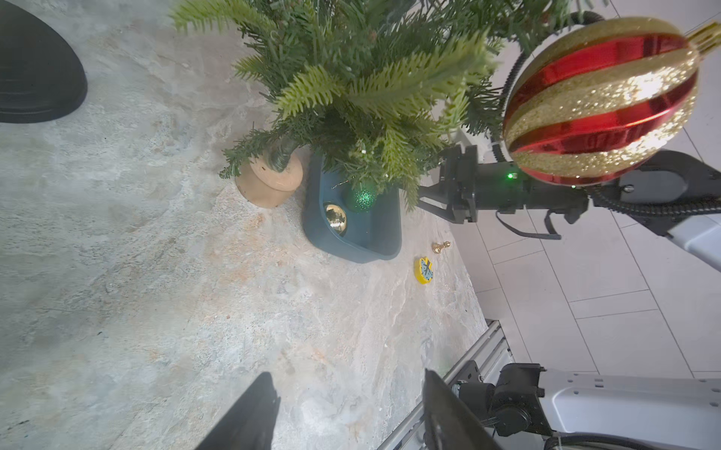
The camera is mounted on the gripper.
you're the gripper. is the red-and-gold ornament @ (602, 97) less than 440 millimetres from your fingertips?

Yep

Is the arm lined up on the shiny gold ornament @ (334, 210), give or take 30 millimetres?

Nope

What about the green glitter ornament @ (356, 203), within 500 millimetres of the jaw tips?

Yep

Along the approach direction, how far must the gripper still advance to reach the shiny gold ornament @ (334, 210)? Report lengths in millimetres. Roughly is fine. Say it as you would aloud.

Three hundred fourteen millimetres

